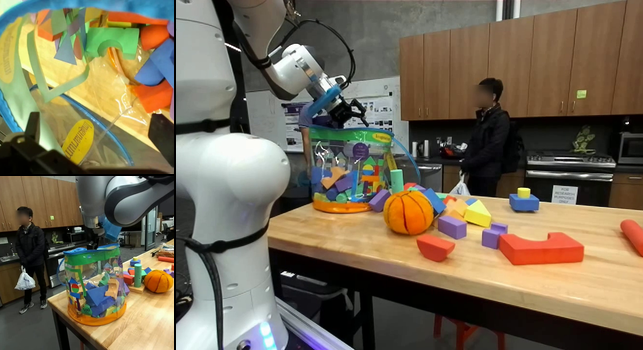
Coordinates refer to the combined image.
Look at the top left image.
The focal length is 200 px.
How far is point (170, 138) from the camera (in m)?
0.130
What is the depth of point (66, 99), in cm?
52.2
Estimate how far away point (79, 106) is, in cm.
52.2
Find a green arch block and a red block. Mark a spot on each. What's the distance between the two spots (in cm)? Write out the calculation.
Green arch block: at (112, 40), depth ≈ 30.2 cm
Red block: at (153, 95), depth ≈ 32.9 cm
Gap in the image plane ≈ 11.2 cm
Depth gap = 32.9 - 30.2 = 2.7 cm
Straight-line distance = √(gap in the image plane² + depth gap²) = √(11.2² + 2.7²) = 11.5 cm
